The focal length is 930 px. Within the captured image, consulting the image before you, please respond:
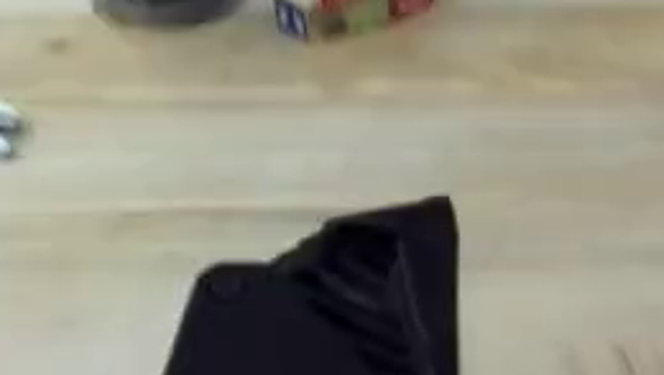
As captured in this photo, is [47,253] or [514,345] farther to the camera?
[47,253]

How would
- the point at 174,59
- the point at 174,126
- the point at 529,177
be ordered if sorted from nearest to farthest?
1. the point at 529,177
2. the point at 174,126
3. the point at 174,59

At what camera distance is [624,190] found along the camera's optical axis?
0.494 m

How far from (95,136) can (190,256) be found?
0.117 meters

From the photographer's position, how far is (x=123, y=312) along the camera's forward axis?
1.570 ft

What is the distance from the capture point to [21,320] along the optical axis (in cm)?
48.3

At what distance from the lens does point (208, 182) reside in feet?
1.749

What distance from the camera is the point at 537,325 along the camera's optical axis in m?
0.444

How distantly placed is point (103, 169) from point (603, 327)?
0.293 meters

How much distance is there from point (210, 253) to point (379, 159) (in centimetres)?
10.8

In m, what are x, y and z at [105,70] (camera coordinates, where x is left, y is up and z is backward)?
(0.141, 0.075, -0.612)

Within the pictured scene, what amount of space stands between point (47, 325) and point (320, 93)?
20.6 cm

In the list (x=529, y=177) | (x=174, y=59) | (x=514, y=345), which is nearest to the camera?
(x=514, y=345)

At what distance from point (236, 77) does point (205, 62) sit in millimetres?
27

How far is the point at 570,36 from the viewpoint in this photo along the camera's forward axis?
58.9cm

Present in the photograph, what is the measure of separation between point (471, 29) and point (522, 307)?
0.223 metres

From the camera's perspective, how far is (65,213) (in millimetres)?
530

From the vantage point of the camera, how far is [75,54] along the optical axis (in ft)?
2.059

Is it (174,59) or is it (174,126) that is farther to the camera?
(174,59)

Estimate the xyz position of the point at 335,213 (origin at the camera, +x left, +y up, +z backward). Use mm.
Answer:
(-3, -14, -507)

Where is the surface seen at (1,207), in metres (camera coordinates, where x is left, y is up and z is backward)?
(0.179, -0.011, -0.538)

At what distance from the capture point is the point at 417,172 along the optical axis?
20.53 inches
